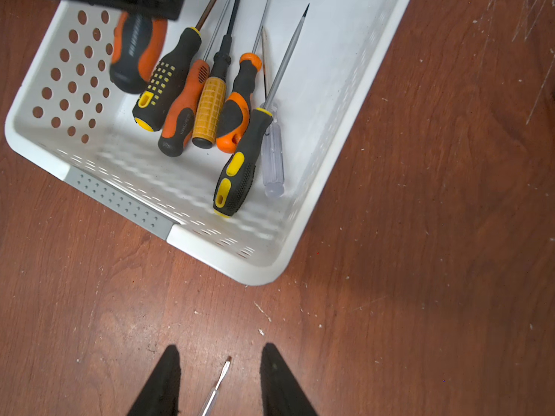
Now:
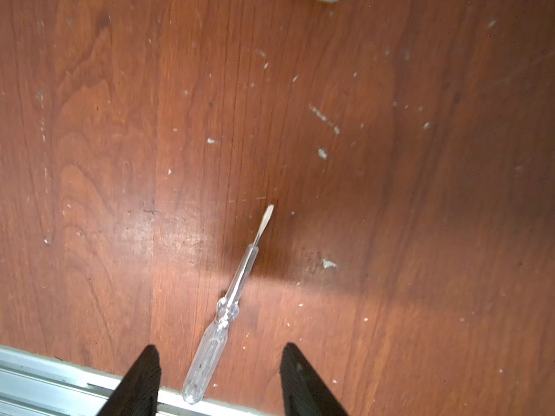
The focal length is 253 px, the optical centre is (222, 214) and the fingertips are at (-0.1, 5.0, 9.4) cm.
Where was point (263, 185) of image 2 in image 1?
[225, 345]
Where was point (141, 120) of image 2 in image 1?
[157, 293]
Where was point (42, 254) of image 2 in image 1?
[72, 369]
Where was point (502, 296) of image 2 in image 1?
out of view
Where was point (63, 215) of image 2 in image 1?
[94, 344]
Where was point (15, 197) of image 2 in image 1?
[67, 326]
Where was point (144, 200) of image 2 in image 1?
[150, 342]
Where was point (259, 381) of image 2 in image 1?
out of view
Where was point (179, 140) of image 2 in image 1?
[177, 309]
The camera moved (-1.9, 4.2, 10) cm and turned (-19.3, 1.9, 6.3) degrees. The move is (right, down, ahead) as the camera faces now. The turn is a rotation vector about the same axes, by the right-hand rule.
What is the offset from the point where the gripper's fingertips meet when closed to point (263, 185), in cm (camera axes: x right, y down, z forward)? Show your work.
In image 1: (225, 345)
Lens distortion: small, but non-square pixels can throw off triangulation
Depth ≈ 13.4 cm
Right of the camera = (x - centre x) * depth / focal length = (263 - 222) * 13.4 / 253 = 2.2 cm
Down from the camera = (y - centre y) * depth / focal length = (185 - 214) * 13.4 / 253 = -1.5 cm
Offset = (right, down, depth) - fingertips = (2.2, -1.5, 13.4) - (-0.1, 5.0, 9.4) = (2.3, -6.5, 4.0) cm
Between the fingers? no
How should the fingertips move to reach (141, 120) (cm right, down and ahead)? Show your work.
In image 1: (157, 293)
Lens distortion: small, but non-square pixels can throw off triangulation
Depth ≈ 13.7 cm
Right of the camera ≈ -4.4 cm
Down from the camera ≈ -4.8 cm
Offset = (right, down, depth) - fingertips = (-4.4, -4.8, 13.7) - (-0.1, 5.0, 9.4) = (-4.3, -9.8, 4.3) cm
Between the fingers? no
